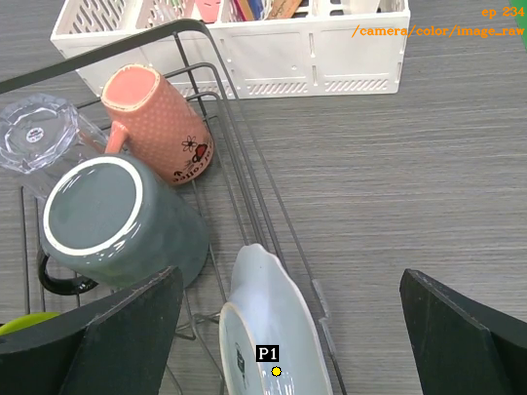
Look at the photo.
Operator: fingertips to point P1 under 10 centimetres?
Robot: yes
